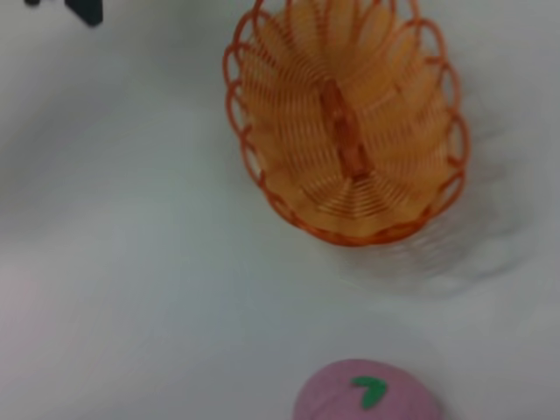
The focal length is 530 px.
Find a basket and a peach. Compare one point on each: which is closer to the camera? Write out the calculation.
Basket: pixel (346, 122), depth ≈ 32.2 cm
Peach: pixel (367, 398), depth ≈ 24.6 cm
Depths: 24.6 < 32.2
Closer: peach
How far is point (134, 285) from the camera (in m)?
0.307
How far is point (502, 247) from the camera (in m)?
0.280
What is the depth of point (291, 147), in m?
0.316
